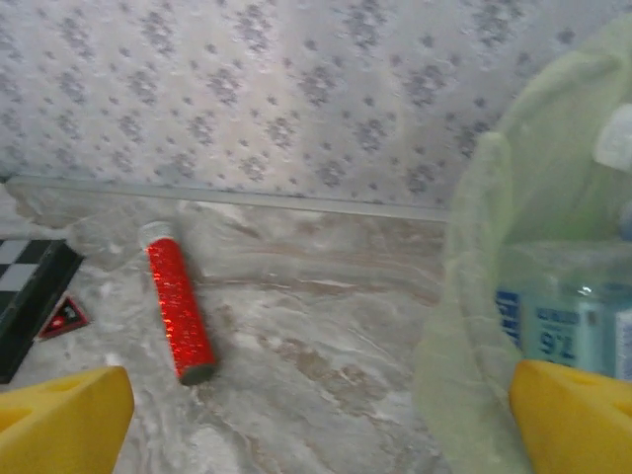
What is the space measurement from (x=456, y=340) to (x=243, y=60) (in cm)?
40.6

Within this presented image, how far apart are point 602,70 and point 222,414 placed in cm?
39.6

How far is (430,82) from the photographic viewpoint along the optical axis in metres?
0.392

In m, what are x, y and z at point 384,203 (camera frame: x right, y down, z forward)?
(0.093, -0.046, 0.534)

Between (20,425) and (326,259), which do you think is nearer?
(20,425)

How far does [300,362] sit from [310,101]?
0.956 ft

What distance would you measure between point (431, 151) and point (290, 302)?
24.3 centimetres

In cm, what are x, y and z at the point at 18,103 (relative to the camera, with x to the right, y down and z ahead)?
(-44.7, -20.1, 57.1)

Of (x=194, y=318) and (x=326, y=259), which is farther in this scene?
(x=326, y=259)

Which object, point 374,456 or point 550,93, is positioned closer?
point 550,93

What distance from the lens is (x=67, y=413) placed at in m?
0.072

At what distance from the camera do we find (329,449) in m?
0.347

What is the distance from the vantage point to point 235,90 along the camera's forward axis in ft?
1.502

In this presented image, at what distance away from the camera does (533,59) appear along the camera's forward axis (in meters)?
0.351

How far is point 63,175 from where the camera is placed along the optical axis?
2.262 ft

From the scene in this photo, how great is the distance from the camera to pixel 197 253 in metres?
0.518

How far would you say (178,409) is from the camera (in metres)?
0.390

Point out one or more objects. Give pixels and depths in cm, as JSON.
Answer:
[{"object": "blue-labelled bottle", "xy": [553, 316], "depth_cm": 18.2}]
